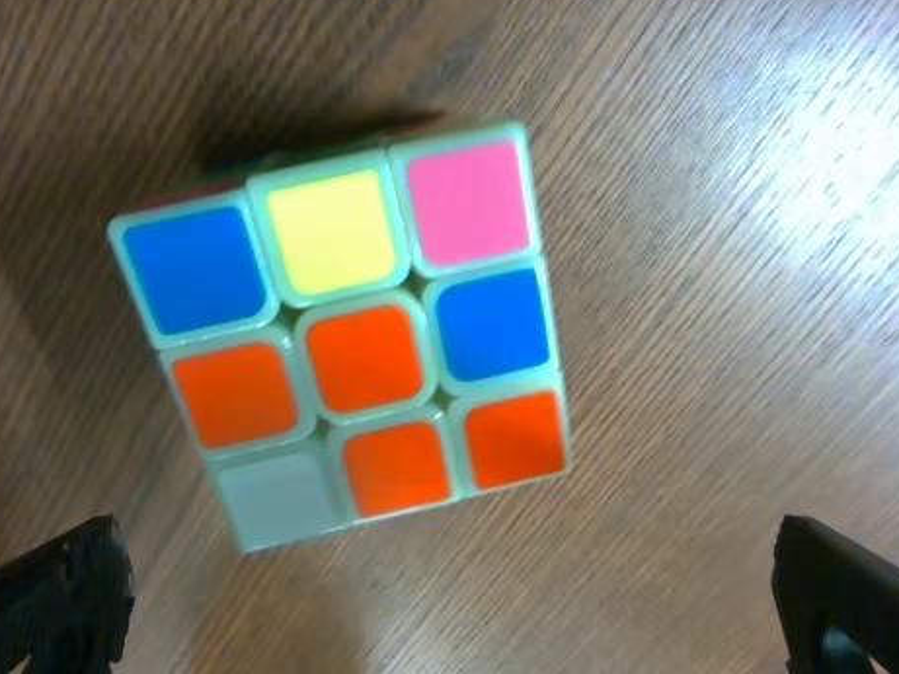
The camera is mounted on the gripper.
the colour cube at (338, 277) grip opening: 5.5 cm
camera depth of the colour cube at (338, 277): 8.6 cm
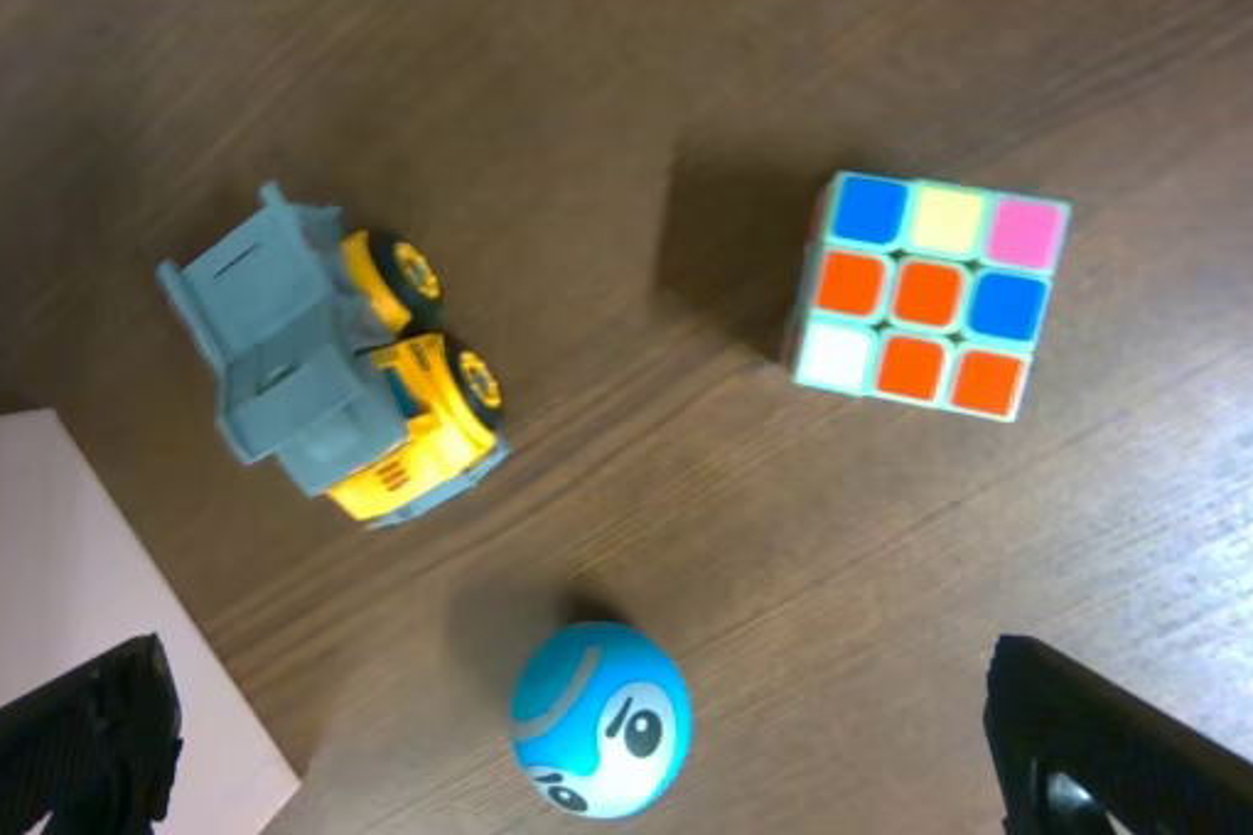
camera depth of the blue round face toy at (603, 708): 23.2 cm
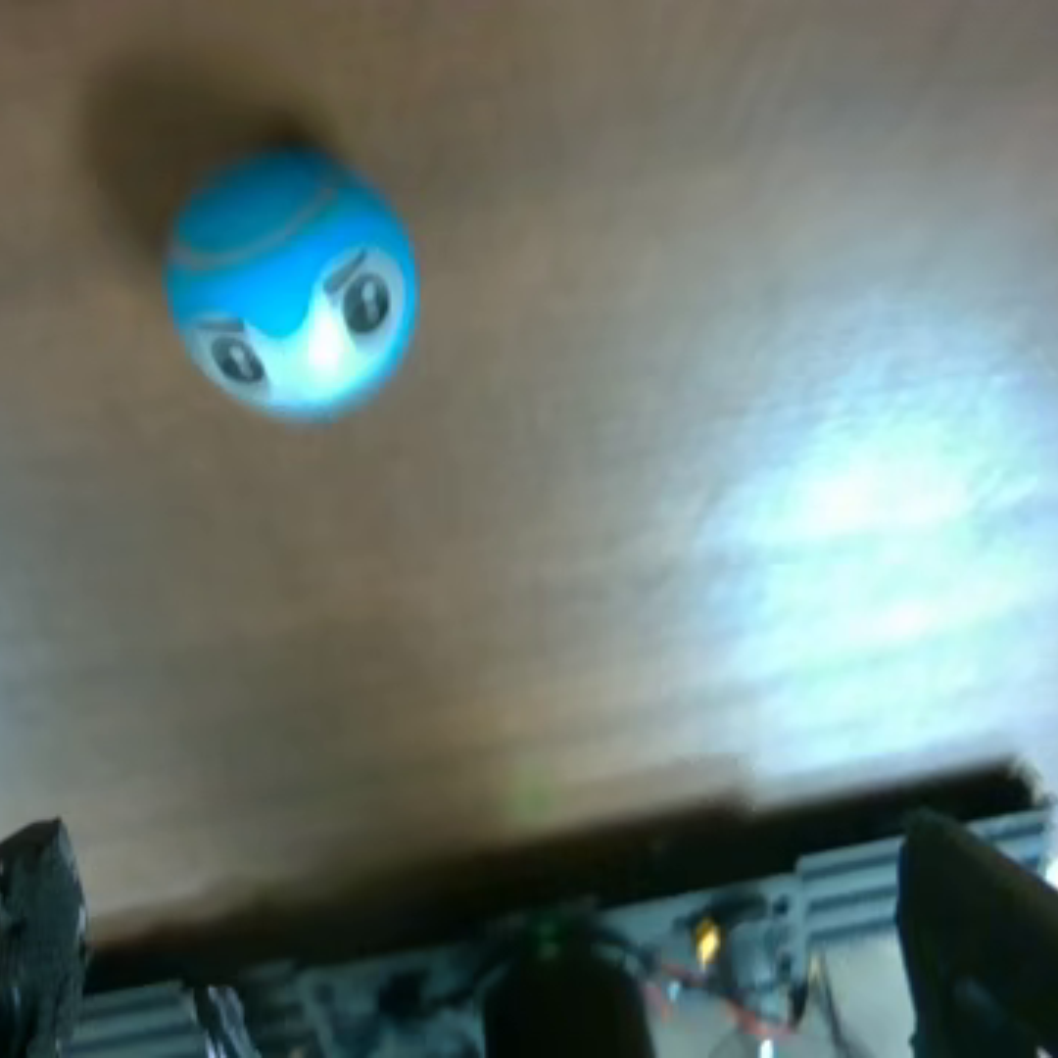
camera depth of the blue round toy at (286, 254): 20.2 cm
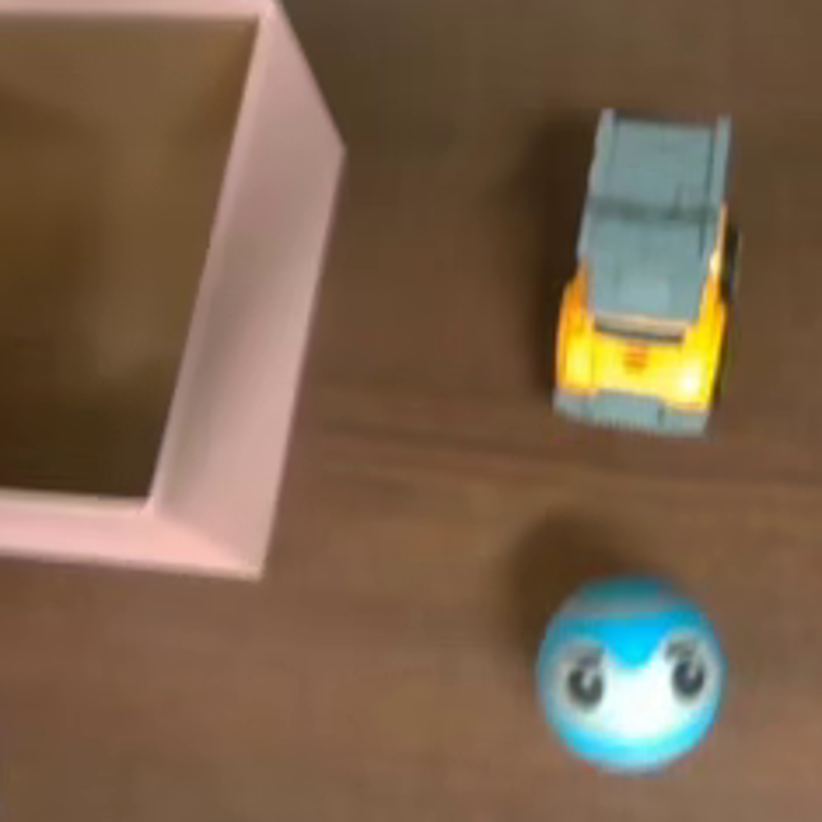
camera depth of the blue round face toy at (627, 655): 34.1 cm
